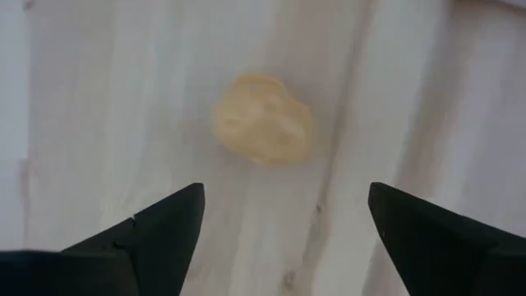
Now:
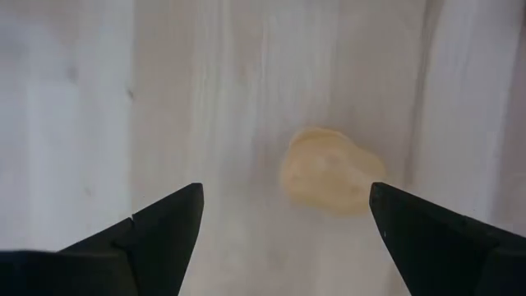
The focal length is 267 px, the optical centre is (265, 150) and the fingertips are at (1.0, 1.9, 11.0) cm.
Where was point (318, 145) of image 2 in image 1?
[254, 92]
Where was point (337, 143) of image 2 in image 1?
[274, 90]
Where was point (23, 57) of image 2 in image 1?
out of view
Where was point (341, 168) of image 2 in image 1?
[276, 116]
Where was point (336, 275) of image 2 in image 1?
[261, 225]
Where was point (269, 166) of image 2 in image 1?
[202, 114]
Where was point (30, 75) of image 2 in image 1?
out of view
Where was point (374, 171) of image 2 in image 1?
[306, 122]
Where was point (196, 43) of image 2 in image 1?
out of view
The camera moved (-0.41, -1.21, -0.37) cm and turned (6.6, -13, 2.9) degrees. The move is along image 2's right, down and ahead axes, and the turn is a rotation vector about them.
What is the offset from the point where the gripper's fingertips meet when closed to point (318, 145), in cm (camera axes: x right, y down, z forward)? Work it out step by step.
In image 1: (254, 92)
Lens distortion: small
Corrected for the turn = (254, 92) rotated by (-6.6, 13, -2.9) degrees = (313, 122)
Parallax in y = 122 - 145 = -23 px
Pixels from centre = 122 - 150 = -28 px
Depth = (focal length * move down - pixels from centre * move ahead) / parallax = (267 * (-1.21) - (-28) * (-0.37)) / (-23) = (-323.07 - 10.36) / (-23) = -333.43 / (-23) = 14.5 cm
Right of the camera = (x - centre x) * depth / focal length = (318 - 265) * 14.5 / 267 = 2.9 cm
Down from the camera = (y - centre y) * depth / focal length = (145 - 150) * 14.5 / 267 = -0.3 cm
Offset = (right, down, depth) - fingertips = (2.9, -0.3, 14.5) - (1.0, 1.9, 11.0) = (1.9, -2.2, 3.5) cm
Would the fingertips close on that exact spot? no
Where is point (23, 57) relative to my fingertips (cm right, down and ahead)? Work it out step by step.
In image 1: out of view, so can't triangulate
Depth by eye ~ 20.6 cm
Right of the camera ~ -18.9 cm
Down from the camera ~ -7.3 cm
Offset = (right, down, depth) - fingertips = (-18.9, -7.3, 20.6) - (1.0, 1.9, 11.0) = (-19.9, -9.2, 9.6) cm
Would the fingertips close on that exact spot? no
